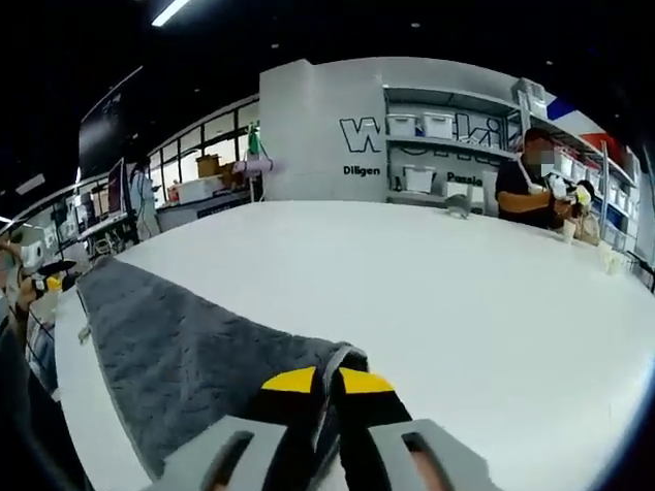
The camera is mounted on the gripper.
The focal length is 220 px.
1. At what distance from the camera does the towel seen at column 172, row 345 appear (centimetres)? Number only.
15.5
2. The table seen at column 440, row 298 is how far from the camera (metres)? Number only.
0.258
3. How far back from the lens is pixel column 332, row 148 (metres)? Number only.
2.566
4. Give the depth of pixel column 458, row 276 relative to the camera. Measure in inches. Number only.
12.2
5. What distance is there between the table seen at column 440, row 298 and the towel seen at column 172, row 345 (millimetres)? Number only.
321
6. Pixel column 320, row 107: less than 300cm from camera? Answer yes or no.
Yes
